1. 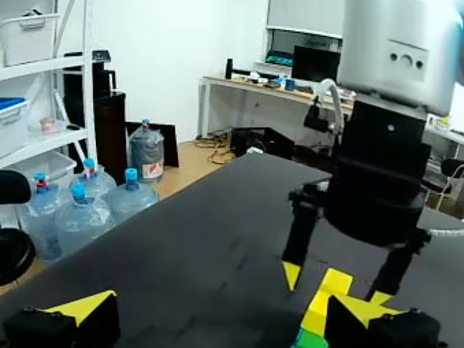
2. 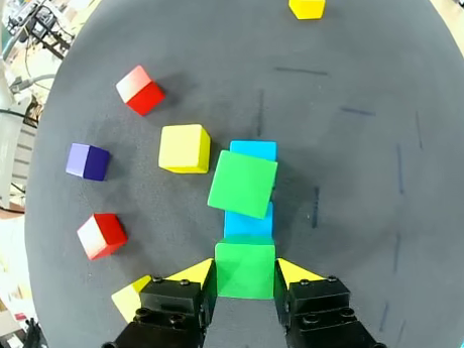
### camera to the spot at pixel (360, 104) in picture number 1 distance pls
About 0.19 meters

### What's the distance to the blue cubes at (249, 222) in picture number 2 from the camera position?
About 0.13 meters

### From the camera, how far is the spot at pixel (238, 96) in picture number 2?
About 0.18 meters

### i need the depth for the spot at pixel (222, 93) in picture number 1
About 3.09 meters

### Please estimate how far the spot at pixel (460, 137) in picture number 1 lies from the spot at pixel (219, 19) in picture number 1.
About 2.53 meters

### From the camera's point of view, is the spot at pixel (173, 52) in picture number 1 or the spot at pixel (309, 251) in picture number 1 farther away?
The spot at pixel (173, 52) in picture number 1

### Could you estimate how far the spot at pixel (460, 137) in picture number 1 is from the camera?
About 1.96 meters

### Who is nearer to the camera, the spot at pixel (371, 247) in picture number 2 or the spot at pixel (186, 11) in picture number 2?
The spot at pixel (371, 247) in picture number 2

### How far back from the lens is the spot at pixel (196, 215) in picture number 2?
About 0.16 meters

